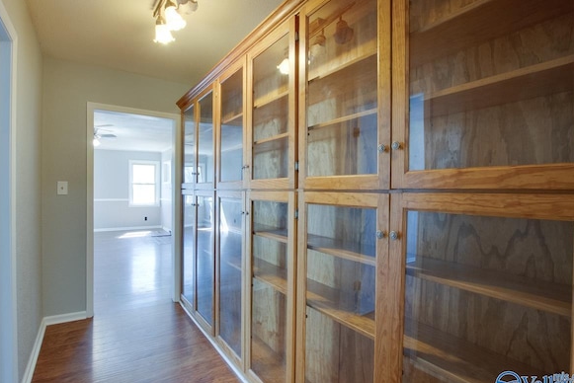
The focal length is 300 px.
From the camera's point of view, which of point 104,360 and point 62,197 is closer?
point 104,360

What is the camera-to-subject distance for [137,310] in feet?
9.60

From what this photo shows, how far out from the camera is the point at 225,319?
218 centimetres

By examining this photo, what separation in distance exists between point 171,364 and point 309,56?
217cm

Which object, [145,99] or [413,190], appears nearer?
[413,190]

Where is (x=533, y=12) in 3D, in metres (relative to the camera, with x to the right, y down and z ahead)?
(0.70, -0.51, 0.88)

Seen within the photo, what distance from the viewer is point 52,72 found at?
2.62m

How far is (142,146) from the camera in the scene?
787 centimetres

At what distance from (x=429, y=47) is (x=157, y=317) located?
2.99m

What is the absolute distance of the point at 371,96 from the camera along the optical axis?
3.96ft

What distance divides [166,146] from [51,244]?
570 cm

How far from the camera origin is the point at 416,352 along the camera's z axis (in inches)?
39.8

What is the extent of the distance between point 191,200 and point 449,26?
240 cm

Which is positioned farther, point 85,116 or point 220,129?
point 85,116

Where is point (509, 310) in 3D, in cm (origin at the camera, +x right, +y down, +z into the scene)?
(70, 38, 96)

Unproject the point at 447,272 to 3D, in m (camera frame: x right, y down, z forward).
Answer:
(0.54, 0.27, 1.02)

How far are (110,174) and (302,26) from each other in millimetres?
8487

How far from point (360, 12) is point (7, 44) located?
1.67 meters

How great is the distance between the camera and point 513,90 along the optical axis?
0.90 meters

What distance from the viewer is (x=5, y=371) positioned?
140 centimetres

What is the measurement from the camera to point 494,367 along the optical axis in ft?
3.08

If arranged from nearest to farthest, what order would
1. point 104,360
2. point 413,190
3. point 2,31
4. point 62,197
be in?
point 413,190
point 2,31
point 104,360
point 62,197

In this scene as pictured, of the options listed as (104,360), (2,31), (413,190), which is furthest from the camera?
(104,360)
